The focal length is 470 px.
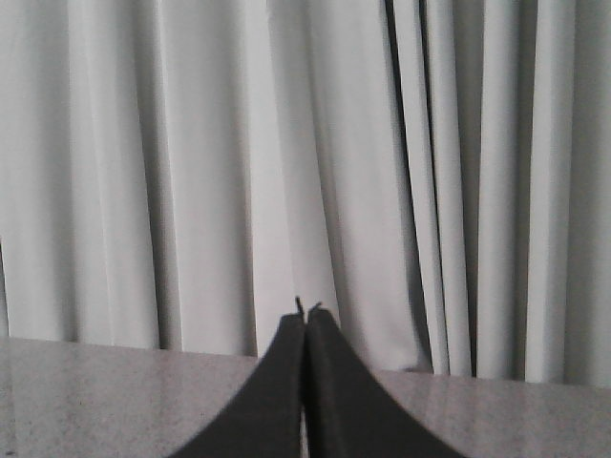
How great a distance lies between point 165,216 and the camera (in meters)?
0.73

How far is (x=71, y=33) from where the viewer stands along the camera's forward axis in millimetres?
742

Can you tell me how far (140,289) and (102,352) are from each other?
0.340 ft

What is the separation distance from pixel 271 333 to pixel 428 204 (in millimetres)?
288

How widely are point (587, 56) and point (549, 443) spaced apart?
43.5 cm

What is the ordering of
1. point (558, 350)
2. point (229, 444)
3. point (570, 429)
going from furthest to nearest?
point (558, 350) → point (570, 429) → point (229, 444)

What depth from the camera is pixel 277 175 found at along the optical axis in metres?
0.65

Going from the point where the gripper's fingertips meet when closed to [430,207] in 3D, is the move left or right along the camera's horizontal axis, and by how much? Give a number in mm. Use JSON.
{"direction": "right", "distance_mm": 154}

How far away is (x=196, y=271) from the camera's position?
70.2cm

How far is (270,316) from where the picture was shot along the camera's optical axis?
2.214 ft

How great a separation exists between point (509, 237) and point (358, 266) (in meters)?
0.20

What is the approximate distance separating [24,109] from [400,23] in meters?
0.59

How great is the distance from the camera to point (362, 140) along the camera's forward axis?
0.63 metres

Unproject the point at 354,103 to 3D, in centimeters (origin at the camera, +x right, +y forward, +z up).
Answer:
(6.2, 62.9, 15.5)

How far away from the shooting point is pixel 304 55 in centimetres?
64.1

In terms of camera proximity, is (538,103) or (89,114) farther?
(89,114)

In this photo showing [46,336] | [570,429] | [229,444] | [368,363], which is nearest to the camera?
[229,444]

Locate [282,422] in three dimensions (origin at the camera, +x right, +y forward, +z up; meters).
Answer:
(-0.004, 0.069, -0.030)

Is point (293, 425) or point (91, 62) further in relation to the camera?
point (91, 62)

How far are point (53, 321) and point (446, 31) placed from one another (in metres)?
0.72

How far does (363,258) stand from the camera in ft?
2.17

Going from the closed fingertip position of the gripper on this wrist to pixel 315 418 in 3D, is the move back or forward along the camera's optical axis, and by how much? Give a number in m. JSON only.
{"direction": "back", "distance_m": 0.033}

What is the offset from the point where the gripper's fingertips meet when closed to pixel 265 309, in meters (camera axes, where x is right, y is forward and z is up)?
(-0.063, 0.561, -0.100)

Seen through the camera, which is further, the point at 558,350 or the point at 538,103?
the point at 558,350

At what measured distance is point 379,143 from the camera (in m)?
0.62

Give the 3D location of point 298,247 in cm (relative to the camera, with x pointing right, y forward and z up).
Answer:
(-1.5, 64.9, -4.0)

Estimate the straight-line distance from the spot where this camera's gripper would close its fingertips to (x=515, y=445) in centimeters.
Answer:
42.4
